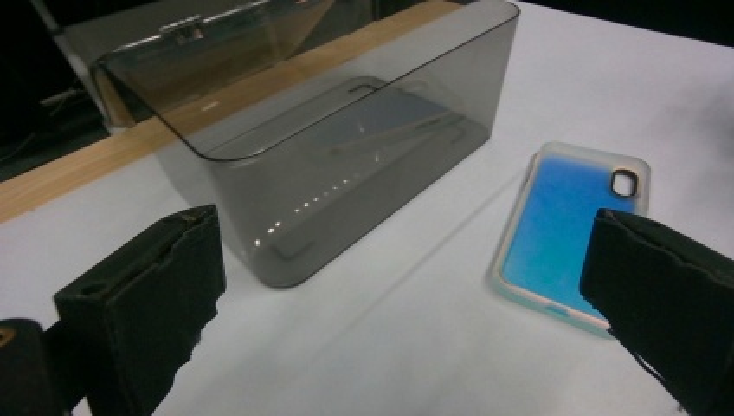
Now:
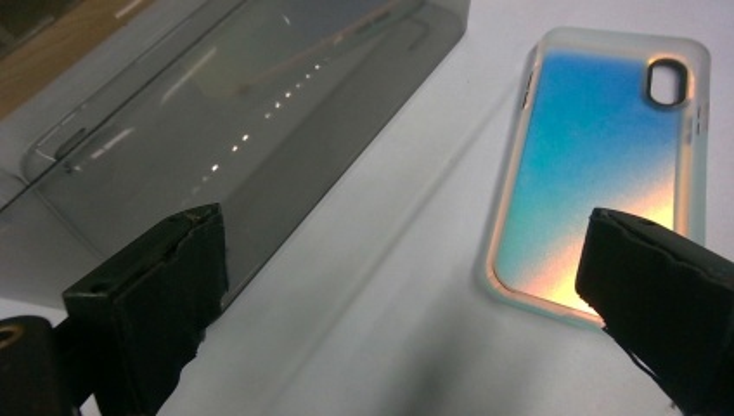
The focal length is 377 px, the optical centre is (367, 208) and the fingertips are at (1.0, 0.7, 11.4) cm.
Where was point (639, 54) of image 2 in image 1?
[606, 164]
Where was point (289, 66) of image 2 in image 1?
[368, 142]
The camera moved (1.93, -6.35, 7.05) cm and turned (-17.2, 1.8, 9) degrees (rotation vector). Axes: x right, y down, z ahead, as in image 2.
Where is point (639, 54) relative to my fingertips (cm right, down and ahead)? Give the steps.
Same point in image 1: (606, 164)
Lens distortion: small
Corrected for the turn = (606, 164) rotated by (17.2, -1.8, -9) degrees = (593, 3)
Parallax in y = 3 - 54 = -51 px
Pixels from centre = 3 - 208 = -205 px
Depth = (focal length × move down - pixels from centre × move ahead) / parallax = (377 × (-6.35) - (-205) × 7.05) / (-51) = (-2393.95 - (-1445.25)) / (-51) = -948.7 / (-51) = 18.6 cm
Right of the camera ≈ 13.5 cm
Down from the camera ≈ -7.7 cm
Offset = (right, down, depth) - fingertips = (13.5, -7.7, 18.6) - (1.0, 0.7, 11.4) = (12.5, -8.4, 7.2) cm
Is that point where the fingertips would close? no
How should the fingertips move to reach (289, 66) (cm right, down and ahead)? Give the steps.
Same point in image 1: (368, 142)
Lens distortion: small
Corrected for the turn = (368, 142) rotated by (17.2, -1.8, -9) degrees = (335, 17)
Parallax in y = 17 - 66 = -49 px
Pixels from centre = 17 - 208 = -191 px
Depth = (focal length × move down - pixels from centre × move ahead) / parallax = (377 × (-6.35) - (-191) × 7.05) / (-49) = (-2393.95 - (-1346.55)) / (-49) = -1047.4 / (-49) = 21.4 cm
Right of the camera = (x - centre x) × depth / focal length = (289 - 367) × 21.4 / 377 = -4.4 cm
Down from the camera = (y - centre y) × depth / focal length = (66 - 208) × 21.4 / 377 = -8.1 cm
Offset = (right, down, depth) - fingertips = (-4.4, -8.1, 21.4) - (1.0, 0.7, 11.4) = (-5.4, -8.8, 10.0) cm
Is that point where the fingertips would close? no
